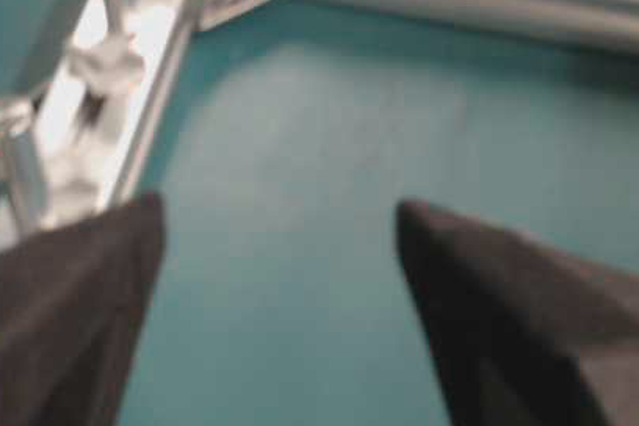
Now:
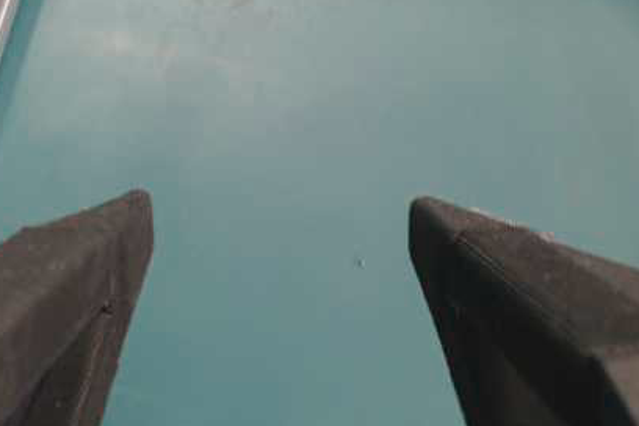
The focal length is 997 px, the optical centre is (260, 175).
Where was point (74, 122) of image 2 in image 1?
[201, 273]
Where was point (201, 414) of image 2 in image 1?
out of view
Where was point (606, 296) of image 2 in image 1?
on the gripper
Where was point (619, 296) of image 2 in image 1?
on the gripper
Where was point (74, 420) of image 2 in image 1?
on the gripper
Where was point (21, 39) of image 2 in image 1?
[151, 186]
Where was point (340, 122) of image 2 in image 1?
hidden
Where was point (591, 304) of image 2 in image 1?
on the gripper
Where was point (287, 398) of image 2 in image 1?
out of view
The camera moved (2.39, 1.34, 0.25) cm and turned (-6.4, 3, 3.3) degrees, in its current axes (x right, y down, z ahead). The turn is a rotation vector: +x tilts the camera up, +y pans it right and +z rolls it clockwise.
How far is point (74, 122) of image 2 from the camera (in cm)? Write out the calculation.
Same point in image 1: (201, 273)
Lens distortion: small
With the camera's turn undone = (201, 273) rotated by (6.4, -3, -3.3) degrees = (151, 166)
Disparity in x = 151 - 74 = 77 px
Pixels from centre = 151 - 260 = -109 px
Depth = (focal length * move right - pixels from centre * move ahead) / disparity = (997 * 2.39 - (-109) * 0.25) / 77 = (2382.83 - (-27.25)) / 77 = 2410.08 / 77 = 31.3 cm
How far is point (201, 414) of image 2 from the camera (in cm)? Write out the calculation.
Same point in image 1: out of view, so can't triangulate
Depth ~ 26.7 cm
